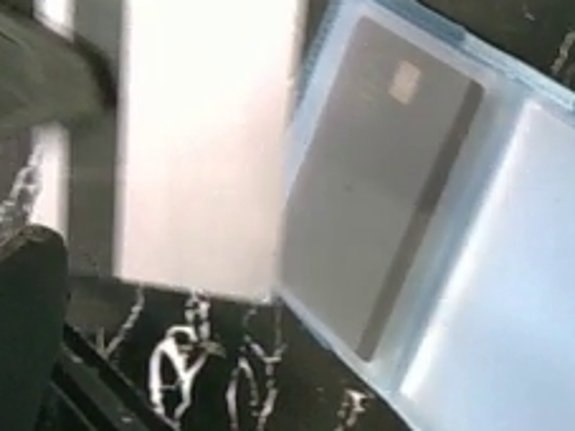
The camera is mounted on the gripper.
### Looking at the picture, is the blue card holder at (477, 214) down or up from the grey credit card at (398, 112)? Just say which.
down

### With the gripper camera fixed, should the grey credit card be shifted right or left to centre it horizontally?
left

